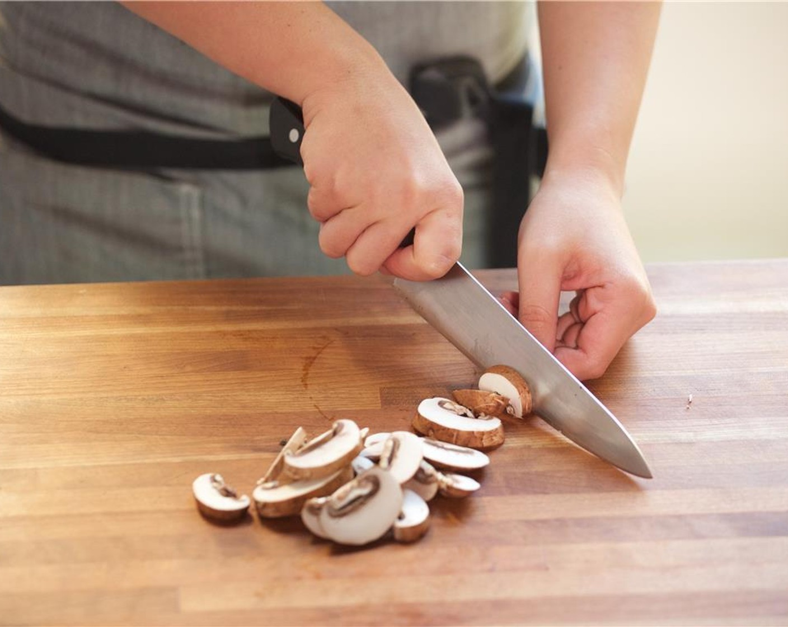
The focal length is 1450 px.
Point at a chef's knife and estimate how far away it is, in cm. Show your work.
Location: (497, 338)
Edge pixels: (270, 124), (648, 477)
Apparent span = √((648 - 270)² + (477 - 124)²) = 517 px
True span ≈ 30.6 cm
Depth = focal length × true span / apparent span = 1450 × 30.6 / 517 = 85.8 cm
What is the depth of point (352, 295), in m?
0.967
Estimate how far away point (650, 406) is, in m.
0.859
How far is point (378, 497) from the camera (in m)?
0.741
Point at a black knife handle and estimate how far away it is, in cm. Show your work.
Location: (294, 136)
Edge pixels: (270, 111), (411, 245)
Apparent span = √((411 - 270)² + (245 - 111)²) = 195 px
True span ≈ 12.3 cm
Depth = focal length × true span / apparent span = 1450 × 12.3 / 195 = 91.5 cm
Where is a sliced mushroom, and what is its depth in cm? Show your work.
Location: (295, 494)
Edge pixels: (256, 505), (352, 475)
Apparent span = √((352 - 256)² + (505 - 475)²) = 101 px
True span ≈ 5.3 cm
Depth = focal length × true span / apparent span = 1450 × 5.3 / 101 = 76.1 cm
